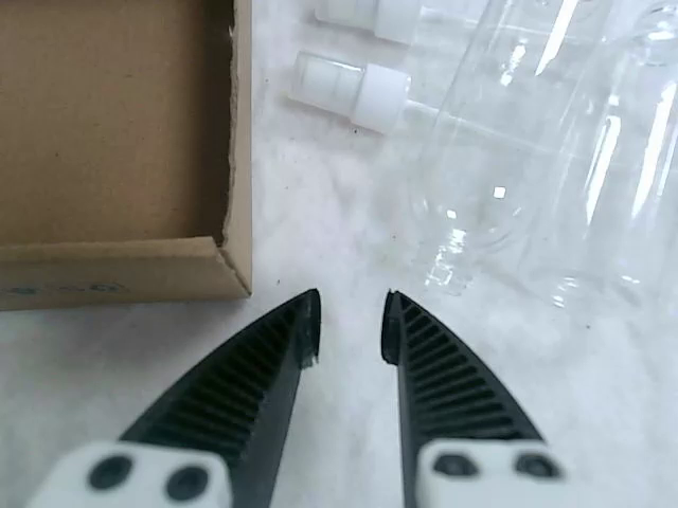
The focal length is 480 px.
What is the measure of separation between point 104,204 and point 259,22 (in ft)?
0.325

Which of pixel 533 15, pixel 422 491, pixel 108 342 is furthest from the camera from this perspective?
pixel 533 15

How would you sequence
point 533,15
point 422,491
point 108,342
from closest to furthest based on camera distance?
point 422,491, point 108,342, point 533,15

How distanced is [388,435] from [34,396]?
114mm

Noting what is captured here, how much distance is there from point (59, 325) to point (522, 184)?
0.173m

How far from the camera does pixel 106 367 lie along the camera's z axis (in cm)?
15.7

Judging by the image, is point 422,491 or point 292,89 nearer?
point 422,491

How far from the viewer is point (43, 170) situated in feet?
0.574

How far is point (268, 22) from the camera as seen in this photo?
0.665ft

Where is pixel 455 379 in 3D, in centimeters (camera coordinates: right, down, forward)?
(2.2, 2.7, 10.2)

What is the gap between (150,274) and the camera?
0.406 ft

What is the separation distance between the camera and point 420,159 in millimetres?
186

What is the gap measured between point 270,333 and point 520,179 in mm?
120

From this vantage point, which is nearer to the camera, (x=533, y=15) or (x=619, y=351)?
(x=619, y=351)

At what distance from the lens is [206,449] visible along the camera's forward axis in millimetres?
80

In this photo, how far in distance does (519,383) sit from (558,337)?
22 mm

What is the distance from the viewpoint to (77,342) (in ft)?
0.521

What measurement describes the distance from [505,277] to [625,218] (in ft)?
0.177

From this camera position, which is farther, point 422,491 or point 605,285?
point 605,285

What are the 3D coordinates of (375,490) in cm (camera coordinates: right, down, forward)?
(0.8, 7.3, 14.9)

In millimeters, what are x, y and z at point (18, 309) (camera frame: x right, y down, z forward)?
(-110, 18, 159)

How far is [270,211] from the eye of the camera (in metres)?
0.176

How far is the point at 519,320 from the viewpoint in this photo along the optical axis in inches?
6.62
